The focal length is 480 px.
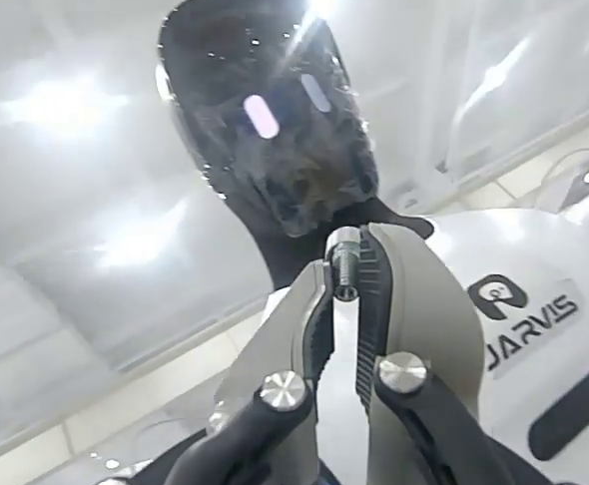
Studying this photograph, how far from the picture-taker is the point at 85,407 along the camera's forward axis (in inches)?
218.98

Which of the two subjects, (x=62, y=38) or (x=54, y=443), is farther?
(x=54, y=443)

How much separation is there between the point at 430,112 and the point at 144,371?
434.0 centimetres

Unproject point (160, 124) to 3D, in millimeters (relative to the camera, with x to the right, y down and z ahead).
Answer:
(-1050, -967, 4035)

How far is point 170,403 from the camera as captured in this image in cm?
525.0

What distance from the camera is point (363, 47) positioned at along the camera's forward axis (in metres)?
4.13

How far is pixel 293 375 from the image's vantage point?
0.293 feet

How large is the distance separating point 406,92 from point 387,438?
15.877 ft

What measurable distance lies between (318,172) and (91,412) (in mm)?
5817

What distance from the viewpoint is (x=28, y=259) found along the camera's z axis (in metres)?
4.42

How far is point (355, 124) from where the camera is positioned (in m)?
0.40

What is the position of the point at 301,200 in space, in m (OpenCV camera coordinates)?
(0.012, -0.034, 0.389)

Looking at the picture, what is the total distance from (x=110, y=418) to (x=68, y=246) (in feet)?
6.71

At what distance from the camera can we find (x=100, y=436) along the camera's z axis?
5.15 metres

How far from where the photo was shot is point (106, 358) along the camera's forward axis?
5.57m

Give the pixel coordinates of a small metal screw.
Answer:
[342,250]

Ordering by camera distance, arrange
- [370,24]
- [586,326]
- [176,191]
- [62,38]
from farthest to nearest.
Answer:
[176,191], [370,24], [62,38], [586,326]

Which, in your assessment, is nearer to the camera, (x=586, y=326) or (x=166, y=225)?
(x=586, y=326)
